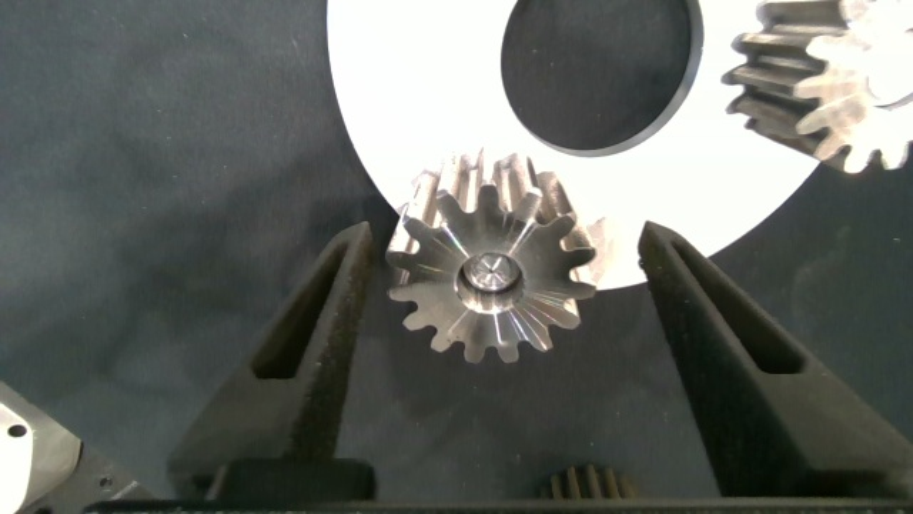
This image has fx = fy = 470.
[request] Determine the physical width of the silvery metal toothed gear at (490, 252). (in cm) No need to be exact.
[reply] 5
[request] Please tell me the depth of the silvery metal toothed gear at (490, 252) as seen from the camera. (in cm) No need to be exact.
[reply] 11
